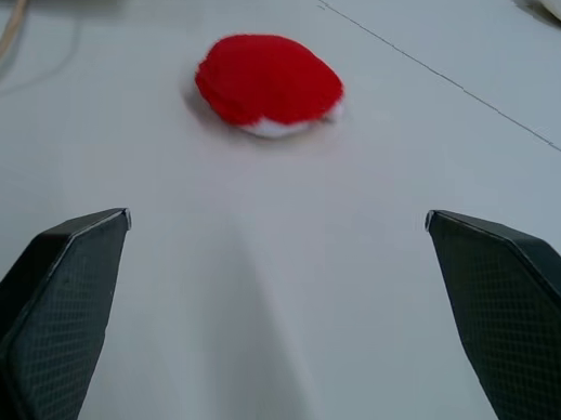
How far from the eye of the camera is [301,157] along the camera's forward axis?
0.716 ft

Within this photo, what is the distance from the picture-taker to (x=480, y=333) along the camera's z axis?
0.270 feet

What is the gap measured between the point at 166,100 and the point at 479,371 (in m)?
0.186

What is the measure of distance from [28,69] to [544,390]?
227 millimetres

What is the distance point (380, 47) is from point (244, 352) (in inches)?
9.97

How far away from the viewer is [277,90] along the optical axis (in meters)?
0.207

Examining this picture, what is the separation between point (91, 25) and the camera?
230mm

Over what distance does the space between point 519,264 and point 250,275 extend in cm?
10.7

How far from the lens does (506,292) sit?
0.245ft

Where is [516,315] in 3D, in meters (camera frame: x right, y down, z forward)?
(0.038, 0.017, 0.072)

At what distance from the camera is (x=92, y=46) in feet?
0.727

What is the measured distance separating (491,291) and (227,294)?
0.322ft

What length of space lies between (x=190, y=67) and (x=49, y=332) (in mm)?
203

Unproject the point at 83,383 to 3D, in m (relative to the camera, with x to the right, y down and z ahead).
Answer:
(-0.034, 0.030, 0.074)

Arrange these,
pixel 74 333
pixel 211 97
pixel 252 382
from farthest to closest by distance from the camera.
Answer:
pixel 211 97 > pixel 252 382 > pixel 74 333

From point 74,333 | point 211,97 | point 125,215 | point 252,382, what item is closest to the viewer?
point 74,333

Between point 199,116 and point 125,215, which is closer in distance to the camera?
point 125,215

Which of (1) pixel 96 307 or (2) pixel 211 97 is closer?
(1) pixel 96 307

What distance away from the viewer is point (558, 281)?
0.067 metres

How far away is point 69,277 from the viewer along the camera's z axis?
0.222ft

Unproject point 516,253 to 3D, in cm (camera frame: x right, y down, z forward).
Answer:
(3.8, 0.7, 7.2)

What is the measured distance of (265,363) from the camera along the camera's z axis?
14.7 cm

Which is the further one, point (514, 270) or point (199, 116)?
point (199, 116)
